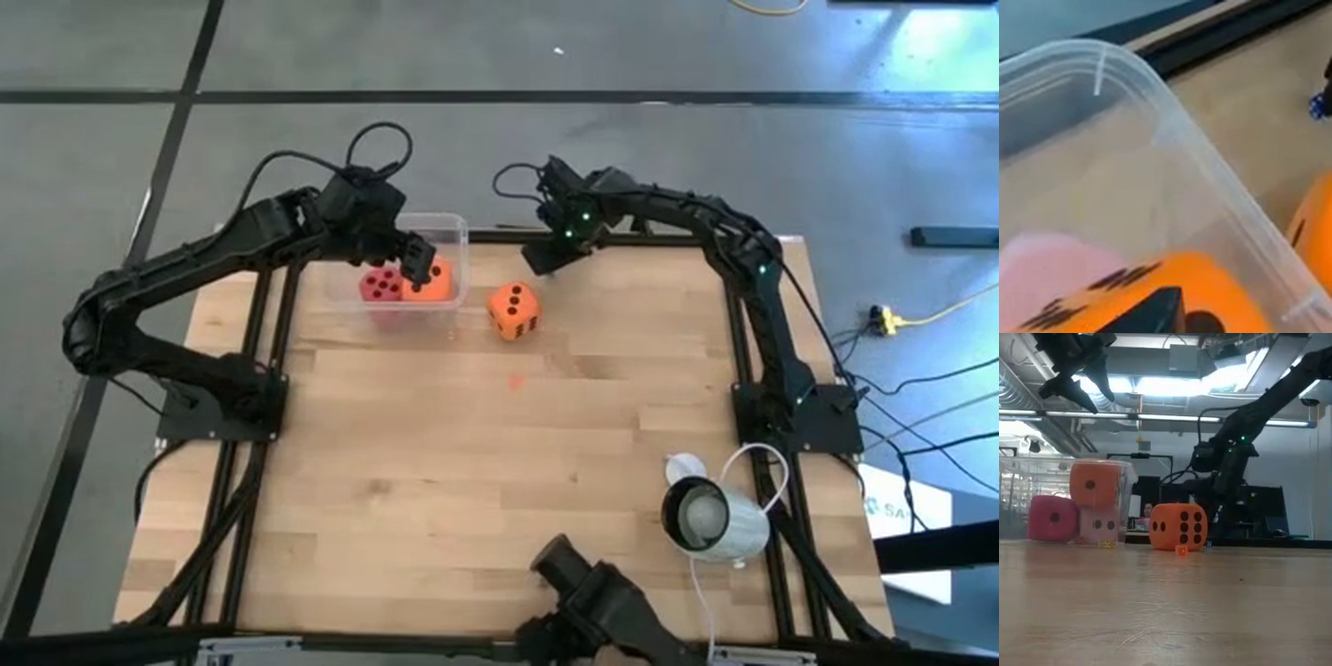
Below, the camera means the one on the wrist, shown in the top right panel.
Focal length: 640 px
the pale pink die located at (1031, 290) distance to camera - 27.8 cm
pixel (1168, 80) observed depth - 43.2 cm
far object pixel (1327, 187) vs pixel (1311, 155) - Pixel (1311, 155)
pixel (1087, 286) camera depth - 27.8 cm
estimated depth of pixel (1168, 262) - 21.9 cm
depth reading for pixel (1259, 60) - 45.1 cm
